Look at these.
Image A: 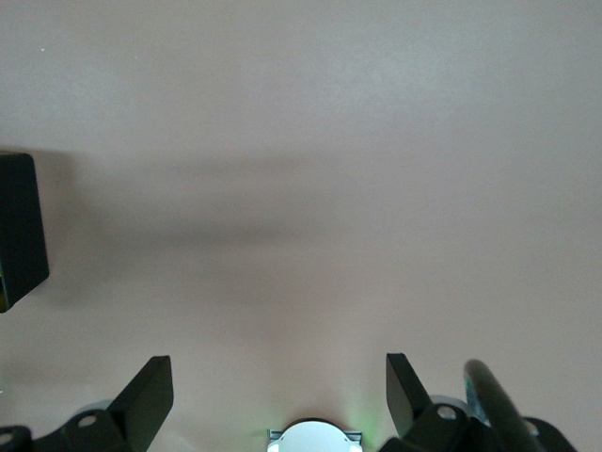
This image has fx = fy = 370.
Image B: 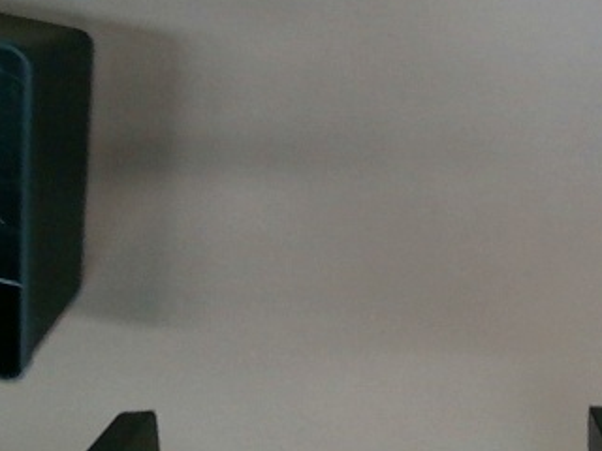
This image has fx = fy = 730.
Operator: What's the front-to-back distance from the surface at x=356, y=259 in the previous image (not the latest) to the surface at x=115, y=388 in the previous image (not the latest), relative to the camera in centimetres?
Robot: 11.4 centimeters.
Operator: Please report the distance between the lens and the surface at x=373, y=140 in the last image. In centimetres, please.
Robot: 53.4 centimeters.
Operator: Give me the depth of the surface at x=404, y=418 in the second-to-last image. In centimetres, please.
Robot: 12.2 centimeters.
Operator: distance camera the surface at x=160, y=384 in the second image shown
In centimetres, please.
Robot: 66.5 centimeters.
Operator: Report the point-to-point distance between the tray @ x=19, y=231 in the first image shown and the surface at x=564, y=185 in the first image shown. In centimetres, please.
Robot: 83.7 centimeters.
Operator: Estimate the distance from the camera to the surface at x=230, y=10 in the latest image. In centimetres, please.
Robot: 51.6 centimeters.
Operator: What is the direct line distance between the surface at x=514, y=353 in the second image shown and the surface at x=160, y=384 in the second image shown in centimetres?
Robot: 30.2 centimeters.
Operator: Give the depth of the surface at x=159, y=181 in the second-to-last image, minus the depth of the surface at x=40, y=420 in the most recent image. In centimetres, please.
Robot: -12.2 centimeters.
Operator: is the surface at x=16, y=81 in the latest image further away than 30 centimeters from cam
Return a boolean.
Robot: True
